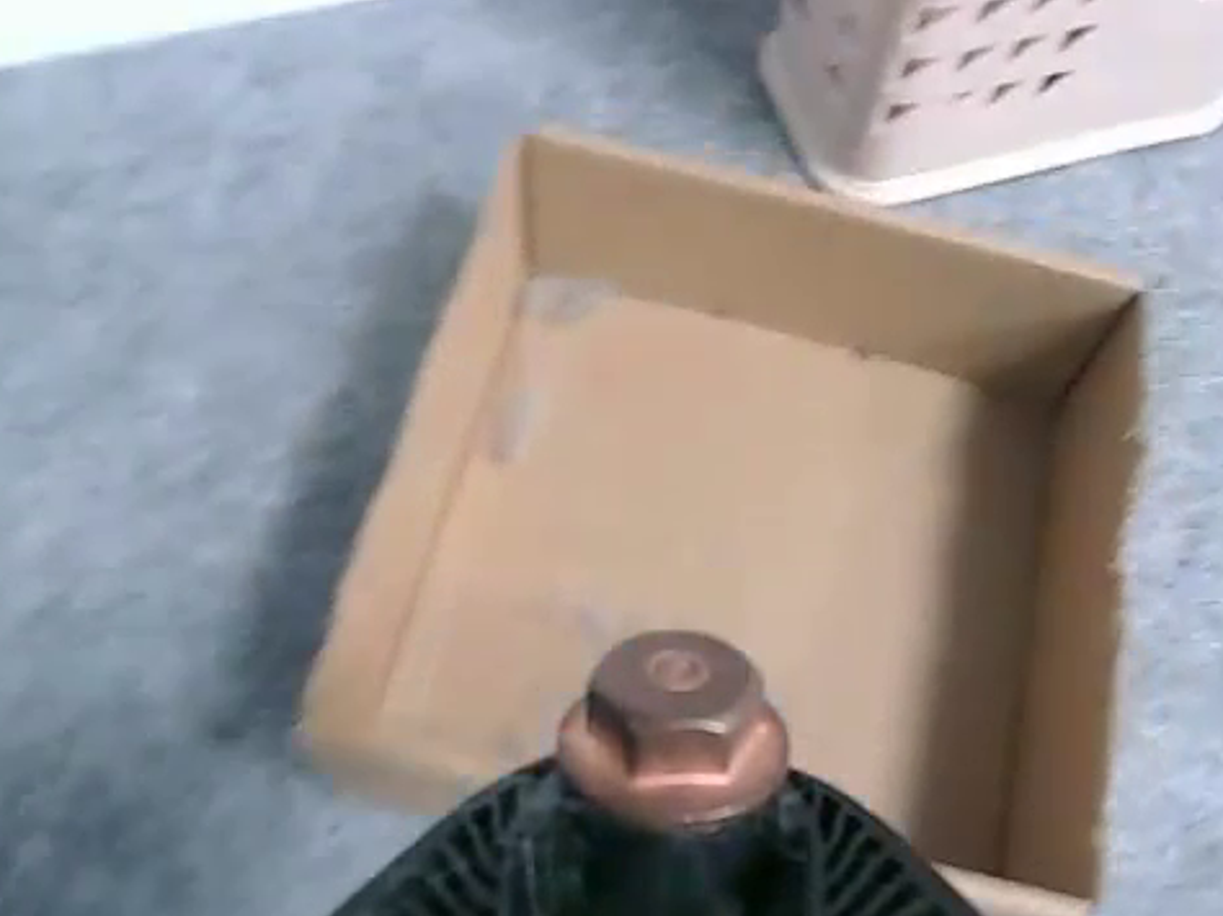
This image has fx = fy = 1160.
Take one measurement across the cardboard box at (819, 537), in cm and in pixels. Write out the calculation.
True size ≈ 16.2 cm
Edge pixels: (396, 452), (1119, 598)
Size in pixels = √((1119 - 396)² + (598 - 452)²) = 738 px
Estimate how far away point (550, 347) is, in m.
0.317
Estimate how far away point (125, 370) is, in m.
0.298
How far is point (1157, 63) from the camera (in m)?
0.347
